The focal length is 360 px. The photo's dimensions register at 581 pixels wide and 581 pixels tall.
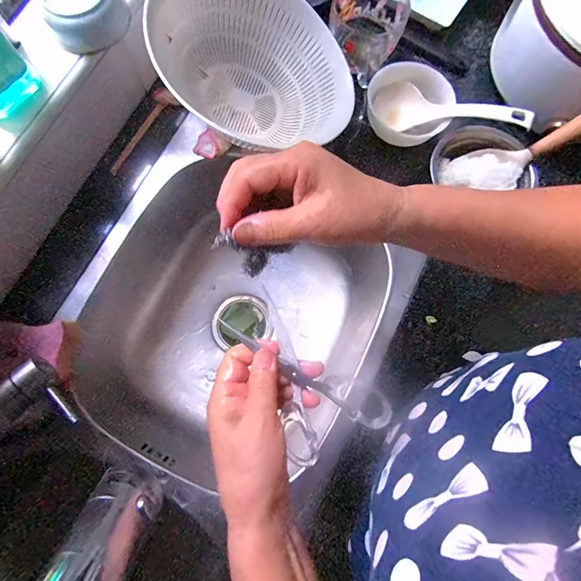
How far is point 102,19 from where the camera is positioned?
393mm

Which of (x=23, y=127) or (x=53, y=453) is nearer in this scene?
(x=53, y=453)

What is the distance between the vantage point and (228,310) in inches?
25.42

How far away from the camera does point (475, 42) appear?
555 mm

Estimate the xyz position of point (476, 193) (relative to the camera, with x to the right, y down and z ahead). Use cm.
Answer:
(13.4, -7.0, 26.3)

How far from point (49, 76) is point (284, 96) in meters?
0.307

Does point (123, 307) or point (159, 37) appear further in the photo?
point (123, 307)

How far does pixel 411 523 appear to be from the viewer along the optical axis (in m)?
0.246

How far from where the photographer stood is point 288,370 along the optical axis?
0.969 feet

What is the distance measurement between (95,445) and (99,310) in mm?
194

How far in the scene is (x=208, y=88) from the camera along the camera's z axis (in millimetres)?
474

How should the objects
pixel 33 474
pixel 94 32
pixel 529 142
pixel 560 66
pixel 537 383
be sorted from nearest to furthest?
pixel 537 383
pixel 33 474
pixel 94 32
pixel 560 66
pixel 529 142

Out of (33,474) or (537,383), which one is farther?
(33,474)

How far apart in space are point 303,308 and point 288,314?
0.107 feet

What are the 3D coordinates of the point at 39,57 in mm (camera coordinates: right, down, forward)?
(-305, -282, 408)

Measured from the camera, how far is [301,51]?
0.502 metres

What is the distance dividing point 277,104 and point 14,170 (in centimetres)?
35.8

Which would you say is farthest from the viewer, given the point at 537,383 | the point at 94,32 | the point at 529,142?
the point at 529,142

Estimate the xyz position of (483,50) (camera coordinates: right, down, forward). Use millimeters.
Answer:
(298, -371, 557)

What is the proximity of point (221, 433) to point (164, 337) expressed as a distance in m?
0.363

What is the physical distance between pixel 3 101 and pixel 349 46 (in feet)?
1.502

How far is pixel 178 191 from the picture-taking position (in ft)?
1.805

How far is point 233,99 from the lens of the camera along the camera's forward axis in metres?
0.496
